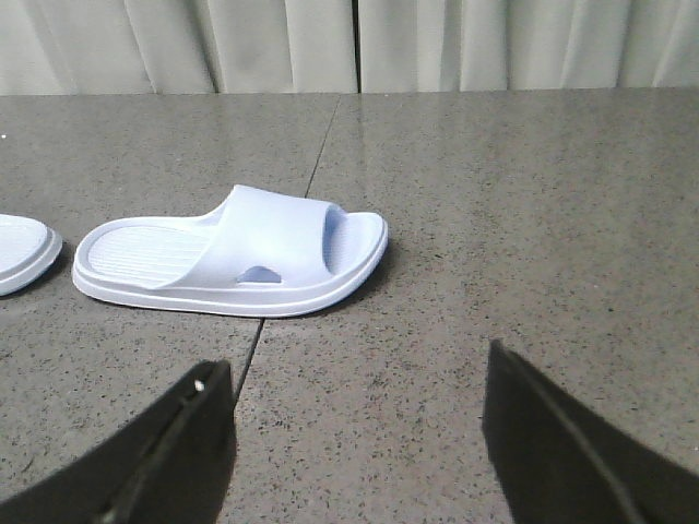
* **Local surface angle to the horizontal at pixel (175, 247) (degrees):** 5 deg
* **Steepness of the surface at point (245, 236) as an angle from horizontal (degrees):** 26 deg
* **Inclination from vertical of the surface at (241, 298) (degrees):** 12 deg
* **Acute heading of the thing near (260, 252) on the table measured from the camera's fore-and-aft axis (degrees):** 88 deg
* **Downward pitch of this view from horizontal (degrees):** 38 deg
